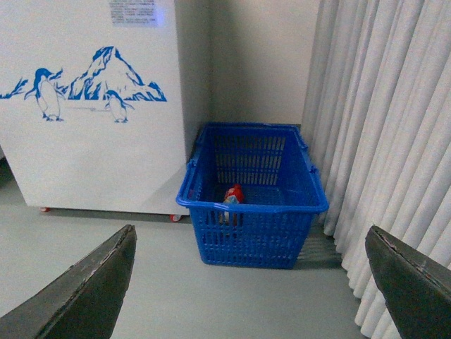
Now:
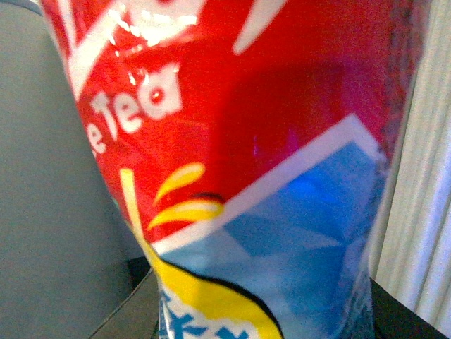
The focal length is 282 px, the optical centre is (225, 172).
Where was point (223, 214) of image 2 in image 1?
out of view
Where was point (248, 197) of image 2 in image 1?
out of view
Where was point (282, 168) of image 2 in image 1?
out of view
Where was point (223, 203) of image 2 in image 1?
out of view
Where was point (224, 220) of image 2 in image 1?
out of view
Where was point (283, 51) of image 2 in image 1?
out of view
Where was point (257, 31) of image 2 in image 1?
out of view
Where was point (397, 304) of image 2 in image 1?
on the gripper
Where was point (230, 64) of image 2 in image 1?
out of view
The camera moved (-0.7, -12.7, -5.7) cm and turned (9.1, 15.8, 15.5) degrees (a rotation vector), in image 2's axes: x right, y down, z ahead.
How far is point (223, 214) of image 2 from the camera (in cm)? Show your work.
Match in image 1: out of view, so can't triangulate
Depth ≈ 6.0 cm
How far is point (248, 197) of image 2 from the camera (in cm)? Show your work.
Match in image 1: out of view, so can't triangulate
Depth ≈ 5.9 cm
